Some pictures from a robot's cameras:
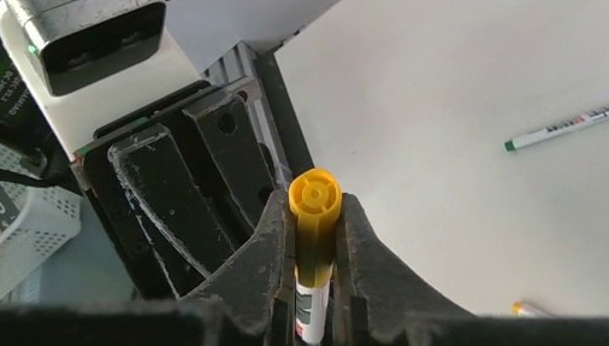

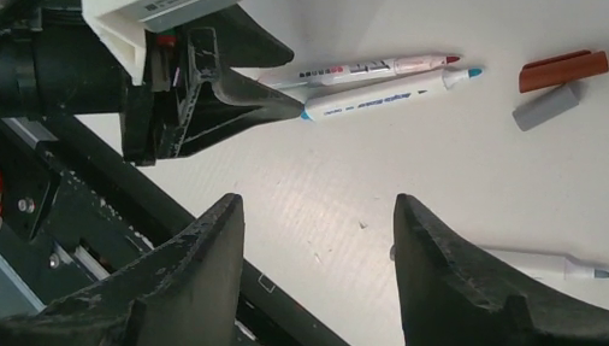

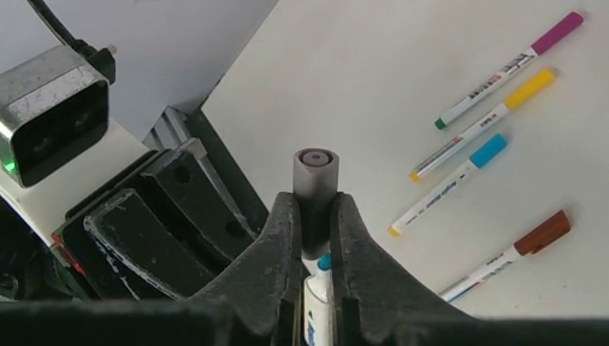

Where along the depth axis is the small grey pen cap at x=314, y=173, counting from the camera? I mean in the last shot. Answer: 134 millimetres
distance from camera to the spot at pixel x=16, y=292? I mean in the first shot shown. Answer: 857 millimetres
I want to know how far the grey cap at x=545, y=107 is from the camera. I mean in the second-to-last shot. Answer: 256 millimetres
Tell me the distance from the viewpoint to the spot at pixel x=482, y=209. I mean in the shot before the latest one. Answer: 281 millimetres
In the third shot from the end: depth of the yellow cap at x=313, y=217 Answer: 117 millimetres
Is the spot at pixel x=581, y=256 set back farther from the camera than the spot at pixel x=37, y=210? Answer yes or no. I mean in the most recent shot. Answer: Yes
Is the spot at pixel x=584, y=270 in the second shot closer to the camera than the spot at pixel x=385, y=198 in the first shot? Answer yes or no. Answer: Yes
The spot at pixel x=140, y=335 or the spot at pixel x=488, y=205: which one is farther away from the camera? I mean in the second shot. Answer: The spot at pixel x=488, y=205
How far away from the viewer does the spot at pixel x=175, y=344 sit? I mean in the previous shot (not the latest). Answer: 79 millimetres
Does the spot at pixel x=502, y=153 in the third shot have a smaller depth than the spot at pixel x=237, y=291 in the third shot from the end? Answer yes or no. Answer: No
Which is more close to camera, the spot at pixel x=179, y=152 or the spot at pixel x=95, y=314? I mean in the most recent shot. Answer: The spot at pixel x=95, y=314
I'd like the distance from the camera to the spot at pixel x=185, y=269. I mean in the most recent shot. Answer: 212 millimetres
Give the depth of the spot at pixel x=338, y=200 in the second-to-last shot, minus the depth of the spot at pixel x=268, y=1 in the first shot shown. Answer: -416 millimetres
